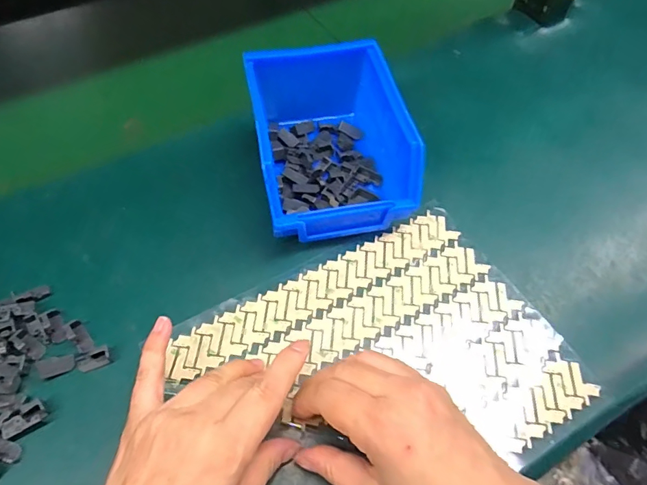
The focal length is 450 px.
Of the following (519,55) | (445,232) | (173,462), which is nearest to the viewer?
(173,462)

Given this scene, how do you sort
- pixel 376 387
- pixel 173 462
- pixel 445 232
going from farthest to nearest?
1. pixel 445 232
2. pixel 376 387
3. pixel 173 462

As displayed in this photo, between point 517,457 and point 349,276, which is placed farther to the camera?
point 349,276

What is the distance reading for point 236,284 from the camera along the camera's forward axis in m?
0.32

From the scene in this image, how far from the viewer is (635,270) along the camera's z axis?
0.35 meters

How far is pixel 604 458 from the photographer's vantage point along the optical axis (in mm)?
632

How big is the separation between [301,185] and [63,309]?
193 mm

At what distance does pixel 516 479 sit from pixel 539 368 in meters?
0.10

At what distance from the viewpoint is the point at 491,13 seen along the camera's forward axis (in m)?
0.51

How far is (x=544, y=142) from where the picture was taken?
422mm

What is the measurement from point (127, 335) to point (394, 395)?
181 millimetres

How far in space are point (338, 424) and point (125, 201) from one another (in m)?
0.25

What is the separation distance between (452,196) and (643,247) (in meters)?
0.15

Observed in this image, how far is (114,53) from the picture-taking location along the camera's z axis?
0.57 metres

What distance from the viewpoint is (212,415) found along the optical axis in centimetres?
22.0

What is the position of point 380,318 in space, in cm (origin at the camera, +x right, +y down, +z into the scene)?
(3.8, 5.3, 31.5)

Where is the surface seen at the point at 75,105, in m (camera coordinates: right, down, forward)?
(-0.238, -0.132, 0.420)

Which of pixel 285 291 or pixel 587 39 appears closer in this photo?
pixel 285 291

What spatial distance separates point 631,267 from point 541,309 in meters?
0.09

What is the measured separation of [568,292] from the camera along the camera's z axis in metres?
0.34

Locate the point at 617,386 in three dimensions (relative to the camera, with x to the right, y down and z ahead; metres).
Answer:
(0.185, 0.091, 0.299)

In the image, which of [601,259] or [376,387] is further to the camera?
[601,259]

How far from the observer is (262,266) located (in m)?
0.33
